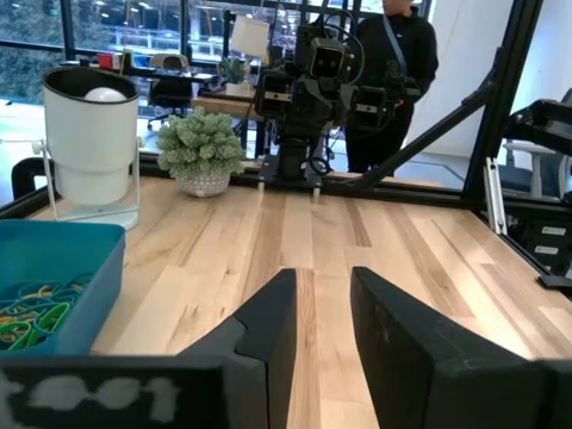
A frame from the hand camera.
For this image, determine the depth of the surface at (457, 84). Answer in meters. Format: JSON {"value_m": 3.90}
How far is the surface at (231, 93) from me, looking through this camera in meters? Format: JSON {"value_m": 2.22}
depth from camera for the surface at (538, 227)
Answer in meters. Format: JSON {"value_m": 0.76}
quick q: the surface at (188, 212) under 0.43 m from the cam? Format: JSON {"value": false}
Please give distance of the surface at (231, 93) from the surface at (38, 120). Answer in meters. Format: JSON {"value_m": 2.79}
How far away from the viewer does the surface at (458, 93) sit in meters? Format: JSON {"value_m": 3.92}
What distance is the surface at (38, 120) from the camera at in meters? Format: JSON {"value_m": 3.92}
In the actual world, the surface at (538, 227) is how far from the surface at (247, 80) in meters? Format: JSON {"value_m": 1.84}
